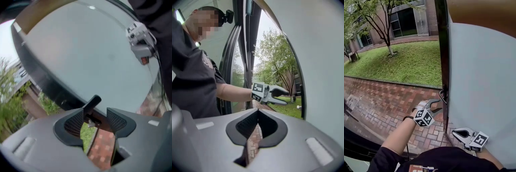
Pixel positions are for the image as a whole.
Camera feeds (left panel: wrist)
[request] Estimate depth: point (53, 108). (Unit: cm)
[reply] around 222.8 cm
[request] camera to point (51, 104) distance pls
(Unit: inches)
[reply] around 87.3 in
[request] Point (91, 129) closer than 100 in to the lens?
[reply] yes
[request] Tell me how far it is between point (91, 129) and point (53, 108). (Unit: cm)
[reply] around 200.3 cm
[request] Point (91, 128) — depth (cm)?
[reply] around 129.6 cm
